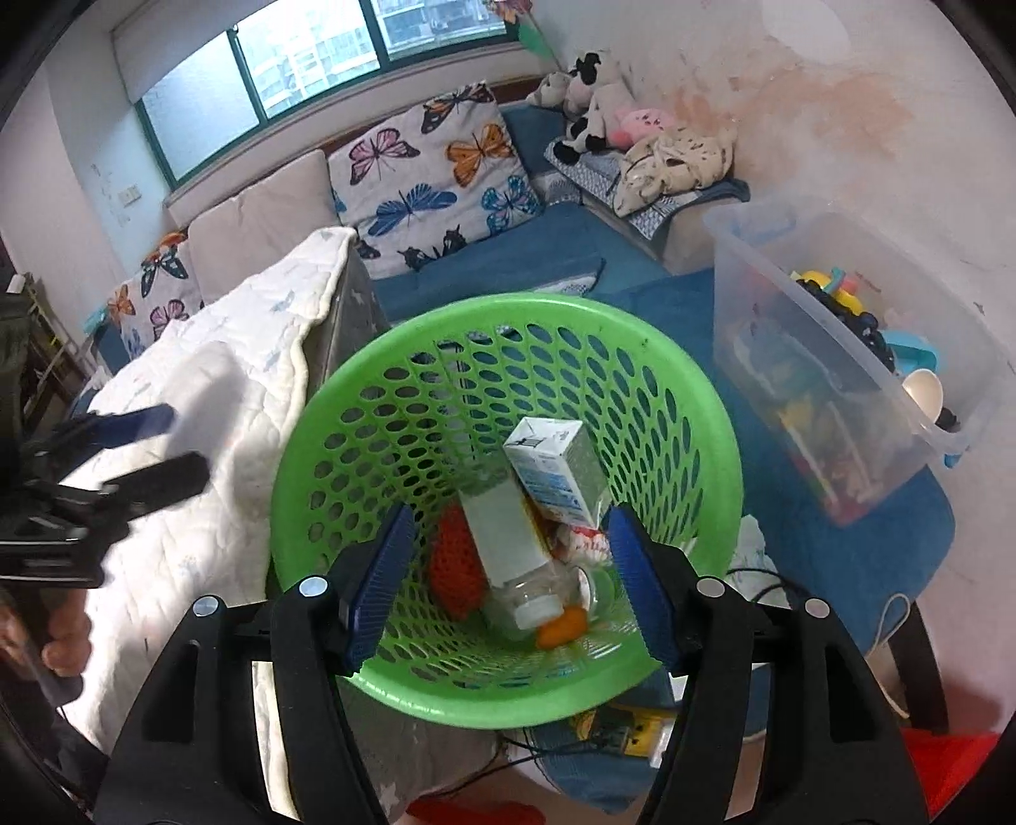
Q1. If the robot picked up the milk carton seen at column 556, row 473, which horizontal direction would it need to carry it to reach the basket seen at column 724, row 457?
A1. right

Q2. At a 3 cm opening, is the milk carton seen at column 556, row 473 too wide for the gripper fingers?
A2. yes

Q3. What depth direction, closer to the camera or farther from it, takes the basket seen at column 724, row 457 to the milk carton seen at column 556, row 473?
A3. farther

